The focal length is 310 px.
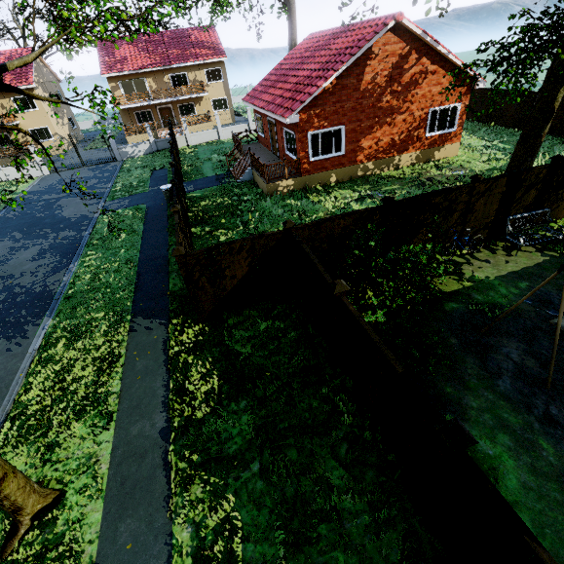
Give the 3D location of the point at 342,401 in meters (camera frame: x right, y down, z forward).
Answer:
(1.31, 2.60, 6.76)

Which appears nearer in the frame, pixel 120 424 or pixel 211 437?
pixel 211 437

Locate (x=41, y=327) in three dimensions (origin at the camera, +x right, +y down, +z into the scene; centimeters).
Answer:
(-808, 154, 1051)

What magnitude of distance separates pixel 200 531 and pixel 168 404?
2.81m

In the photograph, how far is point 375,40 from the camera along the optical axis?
13.9 m

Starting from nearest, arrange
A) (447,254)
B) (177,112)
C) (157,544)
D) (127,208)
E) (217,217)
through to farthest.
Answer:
(157,544), (447,254), (217,217), (127,208), (177,112)

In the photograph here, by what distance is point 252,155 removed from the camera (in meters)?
18.1

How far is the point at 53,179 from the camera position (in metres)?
26.5

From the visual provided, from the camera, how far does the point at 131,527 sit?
5461 millimetres

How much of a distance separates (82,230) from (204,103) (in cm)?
2804

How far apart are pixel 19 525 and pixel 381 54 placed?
19831 millimetres

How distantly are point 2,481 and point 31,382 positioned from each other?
4186 millimetres

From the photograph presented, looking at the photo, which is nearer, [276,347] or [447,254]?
[276,347]

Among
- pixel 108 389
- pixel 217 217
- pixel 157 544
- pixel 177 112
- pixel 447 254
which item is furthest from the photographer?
pixel 177 112

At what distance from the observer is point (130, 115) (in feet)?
119

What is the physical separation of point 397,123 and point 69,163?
31.3 m

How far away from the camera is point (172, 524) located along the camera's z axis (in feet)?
17.8

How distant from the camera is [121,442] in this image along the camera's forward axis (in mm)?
6741

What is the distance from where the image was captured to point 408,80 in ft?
51.2

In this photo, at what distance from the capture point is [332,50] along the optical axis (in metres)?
16.2

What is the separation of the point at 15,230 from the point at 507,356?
77.6 feet

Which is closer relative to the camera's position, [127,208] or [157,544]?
[157,544]

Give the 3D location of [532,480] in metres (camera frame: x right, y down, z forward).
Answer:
(4.13, 3.27, 5.12)
